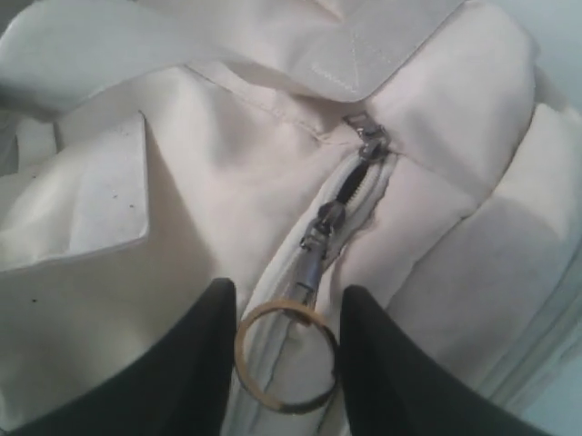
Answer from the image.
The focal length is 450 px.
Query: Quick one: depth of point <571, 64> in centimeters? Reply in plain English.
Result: Estimated at 31.3 cm.
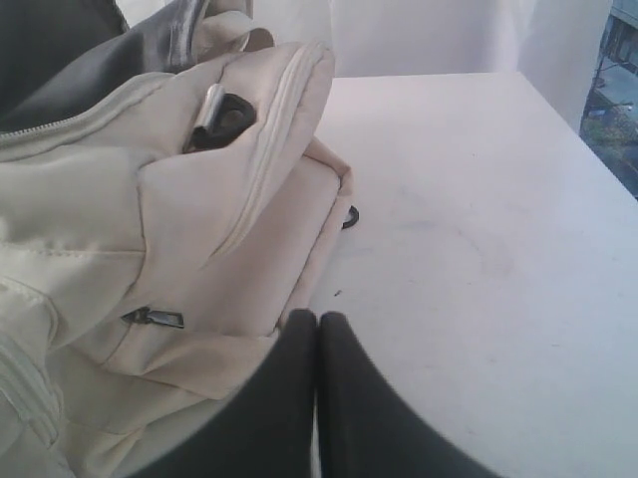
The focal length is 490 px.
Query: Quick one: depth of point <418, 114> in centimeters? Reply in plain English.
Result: Estimated at 61.5 cm.
